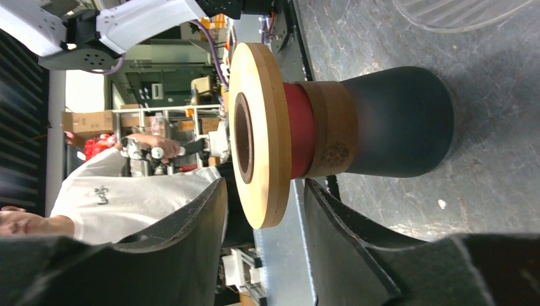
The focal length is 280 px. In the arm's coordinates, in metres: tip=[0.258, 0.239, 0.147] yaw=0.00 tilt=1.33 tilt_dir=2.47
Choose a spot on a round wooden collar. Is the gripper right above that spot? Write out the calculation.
Round wooden collar: pixel (261, 146)
Where the gripper would land: (265, 186)
Offset right in the picture ≈ 0.004 m
Offset up in the picture ≈ 0.023 m
Picture right, in the arm's axes = (cos(yaw), sin(yaw)) = (cos(0.00), sin(0.00)) = (1.000, 0.000)
Picture up, in the arm's axes = (-sin(yaw), cos(yaw)) = (0.000, 1.000)
Move = offset right · picture right + offset up · picture up = 0.004 · (1.000, 0.000) + 0.023 · (0.000, 1.000) = (0.004, 0.023) m
Goal = tip + move = (0.258, 0.239) + (0.004, 0.023) = (0.262, 0.262) m
Distance to move = √(0.004² + 0.023²) = 0.023 m
Lined up (within 0.02 m)? 0.023 ≥ 0.02, so no
